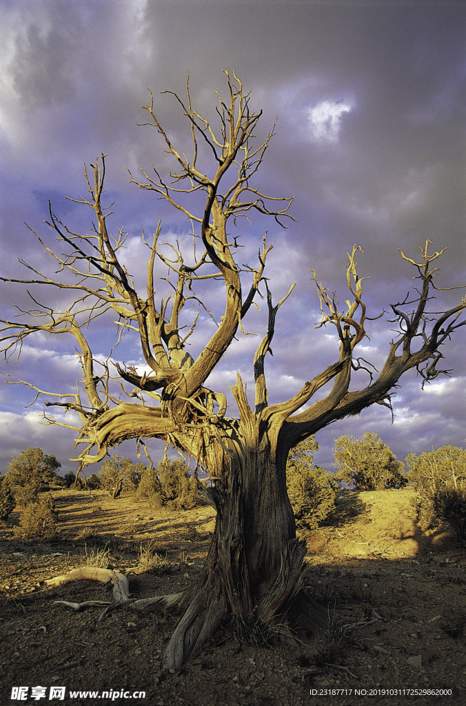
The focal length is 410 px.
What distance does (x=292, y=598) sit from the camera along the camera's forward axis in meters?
5.43

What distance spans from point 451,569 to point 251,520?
8032 millimetres

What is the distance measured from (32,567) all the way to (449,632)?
7.79 meters

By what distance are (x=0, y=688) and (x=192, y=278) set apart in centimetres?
537

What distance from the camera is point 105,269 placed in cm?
640

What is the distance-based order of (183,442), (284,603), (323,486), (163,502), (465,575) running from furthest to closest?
(163,502), (323,486), (465,575), (183,442), (284,603)

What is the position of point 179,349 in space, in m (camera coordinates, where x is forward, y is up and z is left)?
(7.16, 0.07, 0.94)

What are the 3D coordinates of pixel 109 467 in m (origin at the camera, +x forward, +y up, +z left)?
(32.31, -9.15, 9.81)

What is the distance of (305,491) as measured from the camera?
54.7 feet

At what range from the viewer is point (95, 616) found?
5.86 meters

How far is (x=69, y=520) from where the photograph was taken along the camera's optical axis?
1856 cm

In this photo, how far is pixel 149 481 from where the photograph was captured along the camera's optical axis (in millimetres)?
24797

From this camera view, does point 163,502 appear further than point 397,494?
Yes

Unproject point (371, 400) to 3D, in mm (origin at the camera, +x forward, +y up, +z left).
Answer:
(6949, -810, -2382)

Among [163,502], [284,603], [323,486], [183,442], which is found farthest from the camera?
[163,502]

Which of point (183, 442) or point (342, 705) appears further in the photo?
point (183, 442)

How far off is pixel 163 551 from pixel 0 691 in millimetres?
9158

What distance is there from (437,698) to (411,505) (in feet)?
43.3

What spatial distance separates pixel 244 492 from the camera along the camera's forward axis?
5.93 metres

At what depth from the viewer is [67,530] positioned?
51.9 ft

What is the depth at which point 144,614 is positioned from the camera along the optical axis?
5.87 metres

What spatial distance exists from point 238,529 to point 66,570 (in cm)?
499

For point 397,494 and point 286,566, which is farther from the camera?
point 397,494
